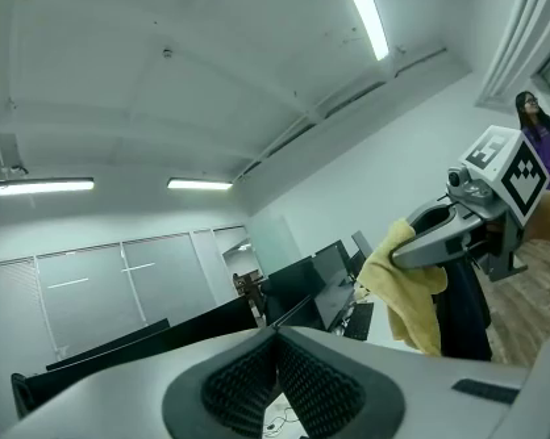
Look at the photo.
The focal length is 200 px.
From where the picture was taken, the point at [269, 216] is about 4.34 metres away.
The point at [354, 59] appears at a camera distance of 2.53 metres.
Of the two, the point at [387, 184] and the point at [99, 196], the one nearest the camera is the point at [99, 196].
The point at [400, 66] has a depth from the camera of 2.69 metres.
